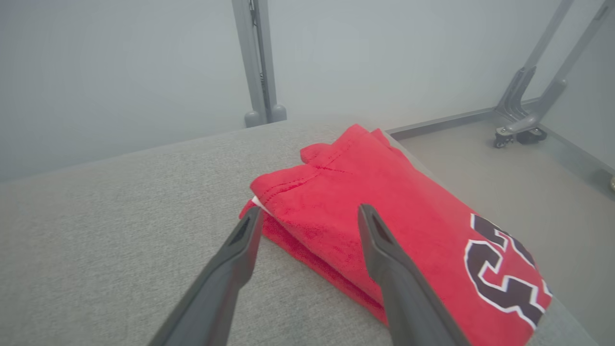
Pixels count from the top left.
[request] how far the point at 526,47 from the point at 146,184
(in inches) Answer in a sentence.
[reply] Taking depth into account, the point at 526,47 and the point at 146,184 are 41.3 inches apart.
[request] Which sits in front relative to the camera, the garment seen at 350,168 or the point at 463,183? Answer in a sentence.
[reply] When the garment seen at 350,168 and the point at 463,183 are compared by distance to the camera, the closer is the garment seen at 350,168.
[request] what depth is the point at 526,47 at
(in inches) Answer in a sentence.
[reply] In this image, the depth of the point at 526,47 is roughly 27.4 inches.
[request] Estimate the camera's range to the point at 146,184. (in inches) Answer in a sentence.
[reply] Seen from the camera, the point at 146,184 lies at a depth of 9.3 inches.
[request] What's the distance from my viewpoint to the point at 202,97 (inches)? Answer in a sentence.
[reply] The distance between the lens and the point at 202,97 is 20.3 inches.
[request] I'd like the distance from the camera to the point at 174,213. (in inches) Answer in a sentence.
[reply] The point at 174,213 sits 8.3 inches from the camera.
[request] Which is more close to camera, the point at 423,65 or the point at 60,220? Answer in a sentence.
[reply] Of the point at 423,65 and the point at 60,220, the one in front from the camera's view is the point at 60,220.
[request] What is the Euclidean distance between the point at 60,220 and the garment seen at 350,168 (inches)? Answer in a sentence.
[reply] As the crow flies, the point at 60,220 to the garment seen at 350,168 is 10.2 inches.
